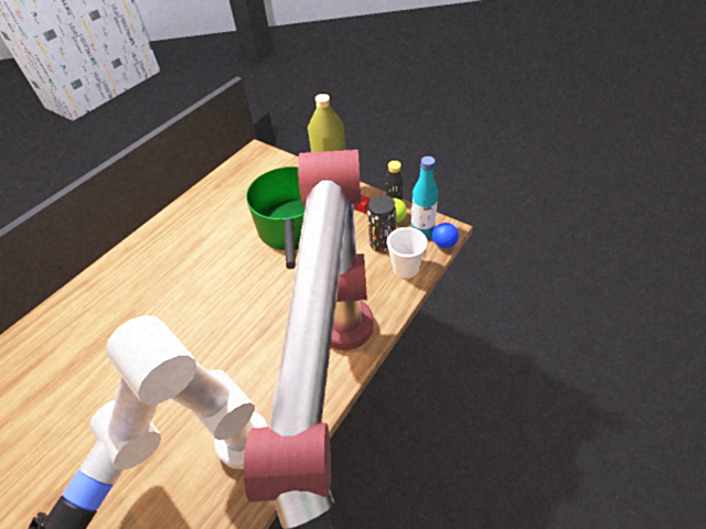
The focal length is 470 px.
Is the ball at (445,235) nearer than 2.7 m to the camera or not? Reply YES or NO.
YES

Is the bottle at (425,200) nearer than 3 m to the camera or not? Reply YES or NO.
YES

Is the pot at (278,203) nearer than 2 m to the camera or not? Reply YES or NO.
YES

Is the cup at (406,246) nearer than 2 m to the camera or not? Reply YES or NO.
YES

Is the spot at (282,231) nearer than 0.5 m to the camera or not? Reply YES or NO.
NO

